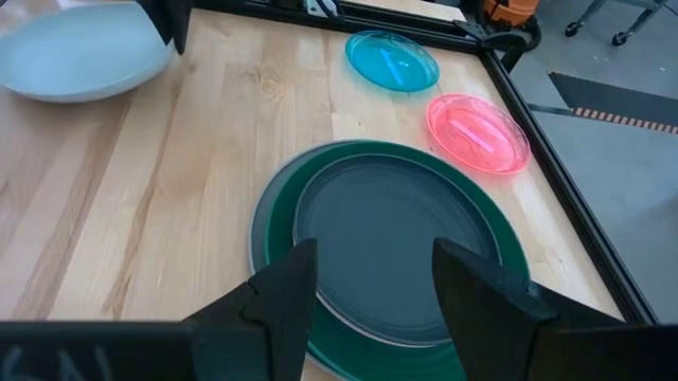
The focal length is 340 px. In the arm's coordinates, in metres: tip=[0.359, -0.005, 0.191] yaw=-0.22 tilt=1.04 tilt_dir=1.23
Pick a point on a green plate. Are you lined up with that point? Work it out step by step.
Green plate: at (358, 356)
Spot straight below the gripper: (302, 375)
Error right in the image ≈ 0.035 m
Error up in the image ≈ 0.008 m
Image right, in the arm's axes = (cos(yaw), sin(yaw)) = (cos(-0.22), sin(-0.22)) = (0.976, -0.218)
Image up, in the arm's axes = (-sin(yaw), cos(yaw)) = (0.218, 0.976)
Move = error right × image right + error up × image up = 0.035 × (0.976, -0.218) + 0.008 × (0.218, 0.976) = (0.036, 0.000) m
New position = tip + move = (0.359, -0.005) + (0.036, 0.000) = (0.395, -0.005) m
Distance to move = √(0.036² + 0.000²) = 0.036 m
Lined up (within 0.02 m)? 0.036 ≥ 0.02, so no
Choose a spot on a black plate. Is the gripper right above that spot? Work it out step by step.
Black plate: at (379, 204)
Spot straight below the gripper: (302, 375)
Error right in the image ≈ 0.064 m
Error up in the image ≈ 0.155 m
Image right, in the arm's axes = (cos(yaw), sin(yaw)) = (cos(-0.22), sin(-0.22)) = (0.976, -0.218)
Image up, in the arm's axes = (-sin(yaw), cos(yaw)) = (0.218, 0.976)
Move = error right × image right + error up × image up = 0.064 × (0.976, -0.218) + 0.155 × (0.218, 0.976) = (0.096, 0.137) m
New position = tip + move = (0.359, -0.005) + (0.096, 0.137) = (0.455, 0.132) m
Distance to move = √(0.096² + 0.137²) = 0.167 m
Lined up (within 0.02 m)? 0.167 ≥ 0.02, so no
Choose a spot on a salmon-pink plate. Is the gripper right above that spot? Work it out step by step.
Salmon-pink plate: at (477, 132)
Spot straight below the gripper: (302, 375)
Error right in the image ≈ 0.231 m
Error up in the image ≈ 0.329 m
Image right, in the arm's axes = (cos(yaw), sin(yaw)) = (cos(-0.22), sin(-0.22)) = (0.976, -0.218)
Image up, in the arm's axes = (-sin(yaw), cos(yaw)) = (0.218, 0.976)
Move = error right × image right + error up × image up = 0.231 × (0.976, -0.218) + 0.329 × (0.218, 0.976) = (0.297, 0.271) m
New position = tip + move = (0.359, -0.005) + (0.297, 0.271) = (0.656, 0.266) m
Distance to move = √(0.297² + 0.271²) = 0.402 m
Lined up (within 0.02 m)? 0.402 ≥ 0.02, so no
